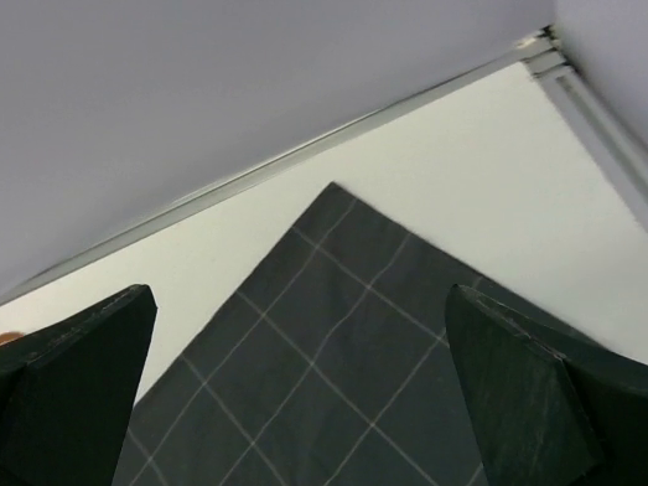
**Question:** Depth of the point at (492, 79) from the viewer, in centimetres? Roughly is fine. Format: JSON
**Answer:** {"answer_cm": 58}

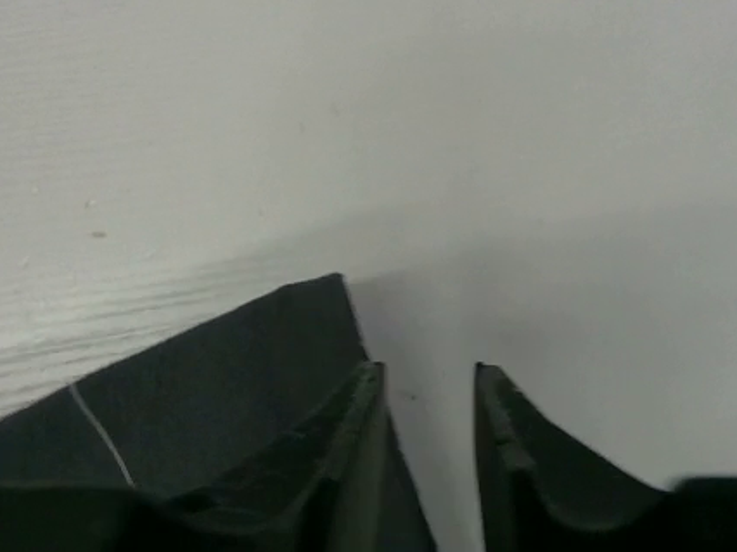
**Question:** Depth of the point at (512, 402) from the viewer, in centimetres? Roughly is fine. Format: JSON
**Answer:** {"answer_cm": 11}

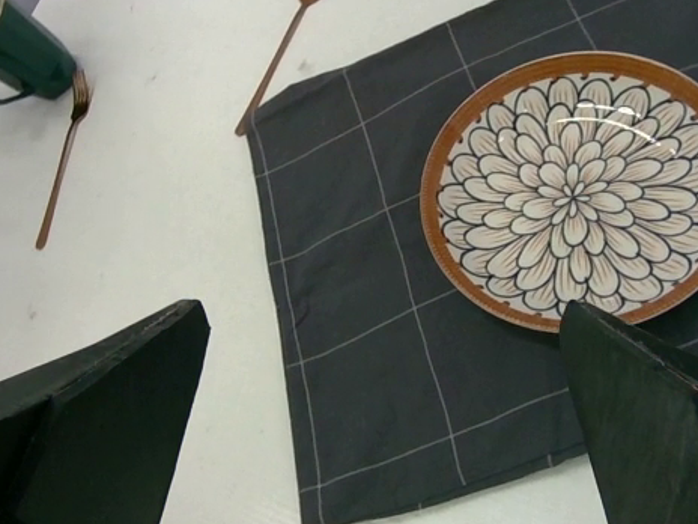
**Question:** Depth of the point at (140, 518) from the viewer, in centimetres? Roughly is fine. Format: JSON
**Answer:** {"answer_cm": 12}

